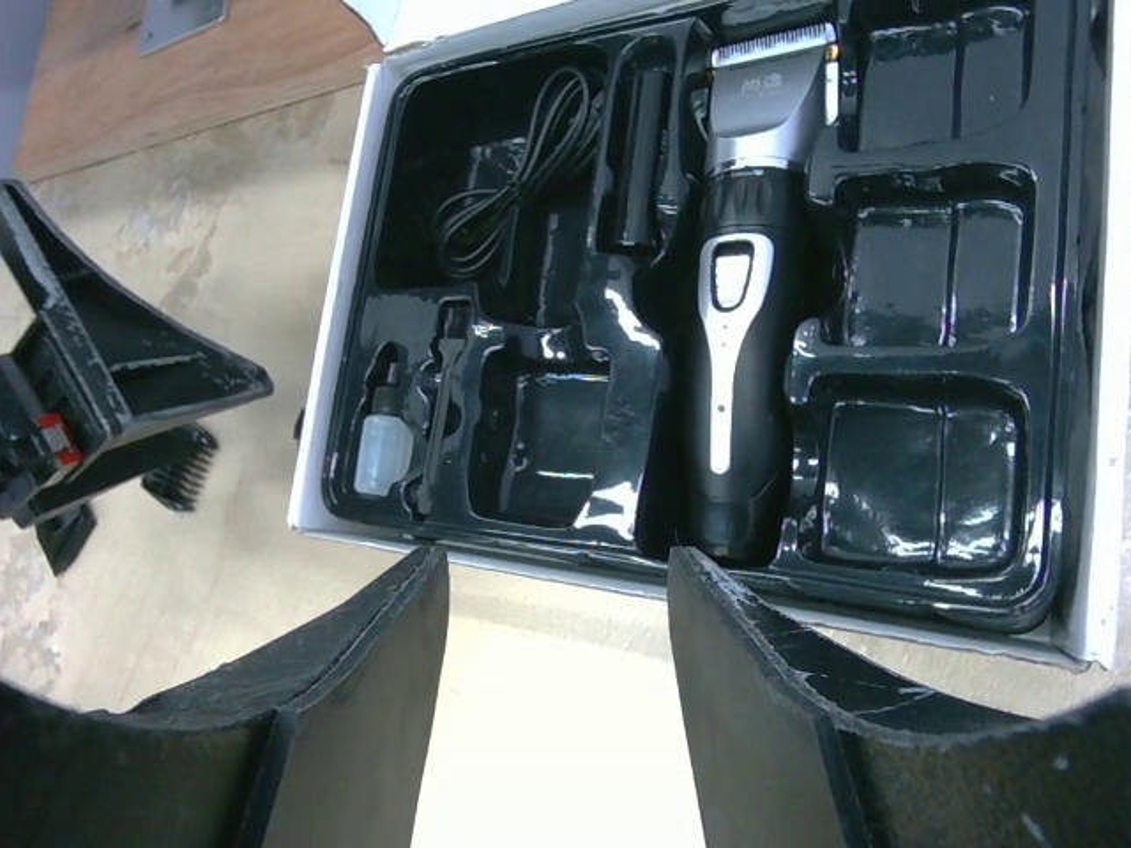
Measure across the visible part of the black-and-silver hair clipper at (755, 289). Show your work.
Real size ≈ 3.2 cm
Edge pixels: (698, 286), (800, 292)
Size in pixels = √((800 − 698)² + (292 − 286)²) = 102 px
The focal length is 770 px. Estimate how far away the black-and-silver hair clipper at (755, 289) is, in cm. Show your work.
Distance from the camera = focal length × real size ÷ size in pixels = 770 × 3.2 ÷ 102 = 24.2 cm
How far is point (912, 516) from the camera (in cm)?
20.7
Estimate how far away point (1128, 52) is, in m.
0.187
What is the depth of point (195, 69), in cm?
50.5
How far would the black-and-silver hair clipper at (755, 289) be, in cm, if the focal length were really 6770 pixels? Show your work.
Distance from the camera = focal length × real size ÷ size in pixels = 6770 × 3.2 ÷ 102 = 212.4 cm
